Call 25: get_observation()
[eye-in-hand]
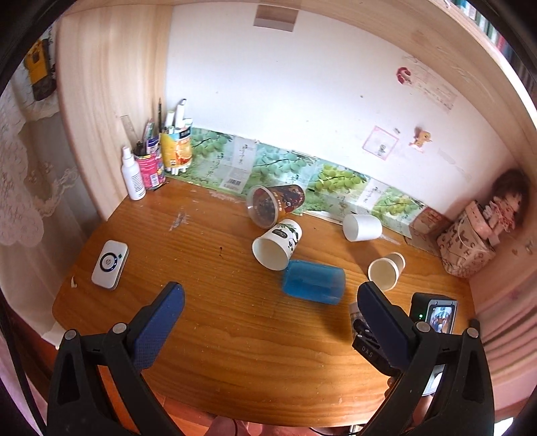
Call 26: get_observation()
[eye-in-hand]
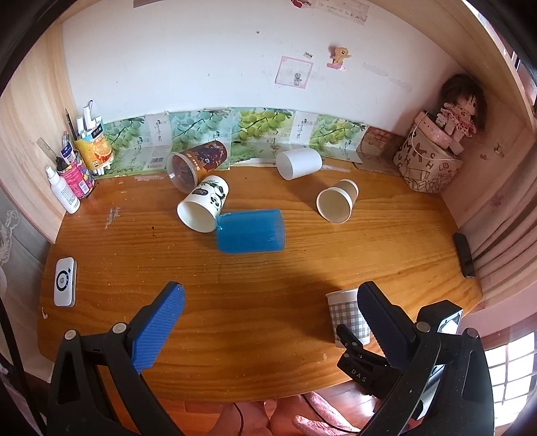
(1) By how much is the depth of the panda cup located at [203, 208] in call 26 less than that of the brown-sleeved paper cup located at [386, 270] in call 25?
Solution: 2.2 inches
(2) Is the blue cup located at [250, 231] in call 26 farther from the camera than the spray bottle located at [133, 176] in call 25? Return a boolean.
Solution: False
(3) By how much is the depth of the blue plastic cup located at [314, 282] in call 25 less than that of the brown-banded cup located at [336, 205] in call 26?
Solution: 2.0 inches
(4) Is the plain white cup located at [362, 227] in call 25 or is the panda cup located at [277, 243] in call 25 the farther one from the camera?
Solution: The plain white cup
